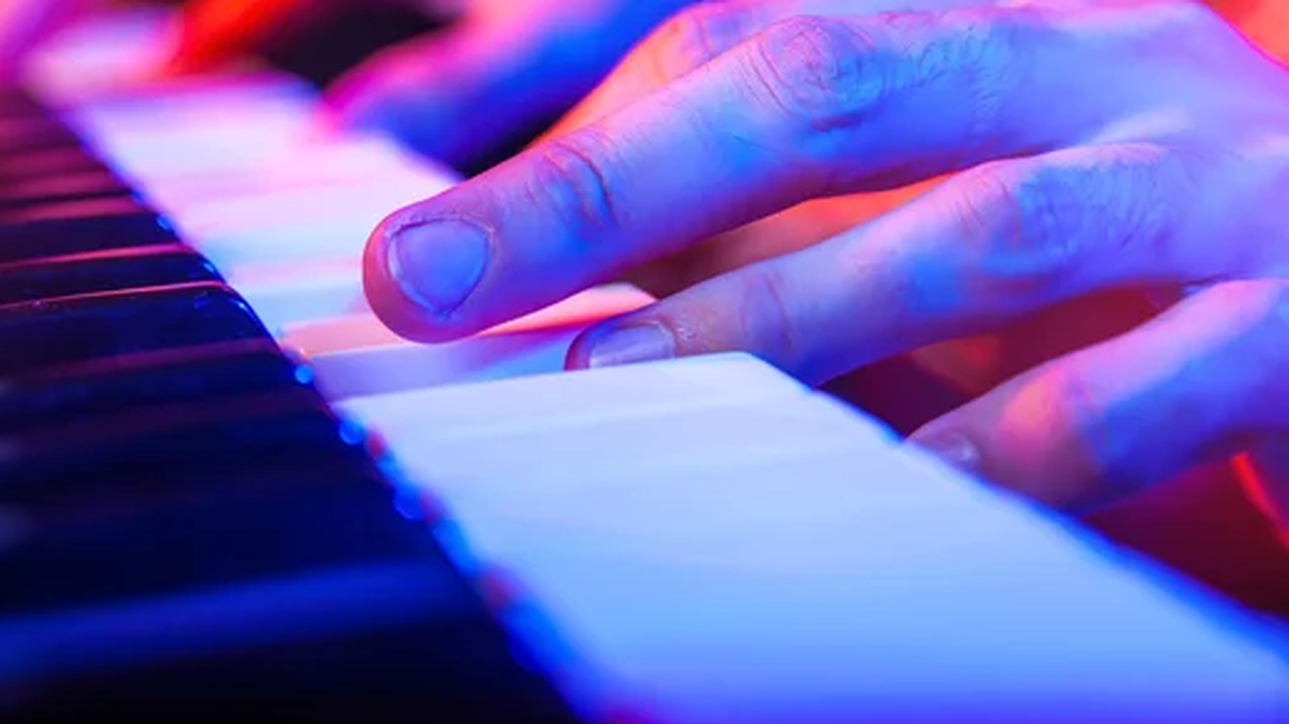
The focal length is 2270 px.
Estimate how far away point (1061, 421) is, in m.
0.266
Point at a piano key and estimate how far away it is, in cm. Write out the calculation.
Pixel: (439, 364)
Edge pixels: (289, 349), (648, 299)
Size in the image = √((648 − 289)² + (349 − 299)²) = 362 px
Physical size ≈ 4.2 cm
Depth = focal length × physical size ÷ size in the image = 2270 × 4.2 ÷ 362 = 26.3 cm
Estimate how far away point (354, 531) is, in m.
0.206
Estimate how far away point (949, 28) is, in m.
0.285
